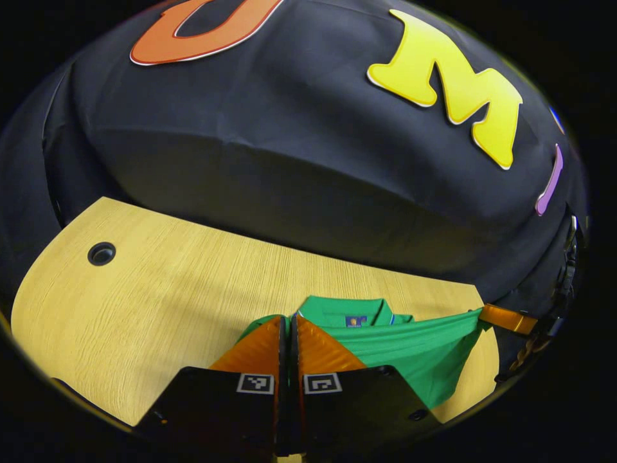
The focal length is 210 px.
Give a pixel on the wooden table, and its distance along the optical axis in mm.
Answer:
[150, 302], 181 mm

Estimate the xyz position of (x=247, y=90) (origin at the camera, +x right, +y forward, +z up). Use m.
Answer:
(-0.069, 0.188, 0.198)

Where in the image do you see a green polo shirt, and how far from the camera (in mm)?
(413,350), 211 mm

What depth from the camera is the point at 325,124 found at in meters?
0.218

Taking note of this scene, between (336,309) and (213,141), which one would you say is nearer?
(213,141)

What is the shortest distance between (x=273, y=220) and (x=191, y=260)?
5.71 inches

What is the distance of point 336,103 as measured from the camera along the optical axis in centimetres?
19.9

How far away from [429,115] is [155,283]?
17.24 inches

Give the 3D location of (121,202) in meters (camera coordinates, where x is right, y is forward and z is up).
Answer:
(-0.370, 0.280, 0.070)

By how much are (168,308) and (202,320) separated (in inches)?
1.82

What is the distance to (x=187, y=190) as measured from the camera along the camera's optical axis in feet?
0.928

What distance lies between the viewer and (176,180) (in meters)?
0.269

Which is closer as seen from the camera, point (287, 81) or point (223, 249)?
point (287, 81)

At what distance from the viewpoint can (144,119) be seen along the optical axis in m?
0.190

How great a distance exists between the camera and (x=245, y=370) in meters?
0.070

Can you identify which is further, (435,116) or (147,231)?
(147,231)

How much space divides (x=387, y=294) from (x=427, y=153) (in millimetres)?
275

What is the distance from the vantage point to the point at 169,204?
302mm

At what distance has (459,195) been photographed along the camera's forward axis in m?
0.269
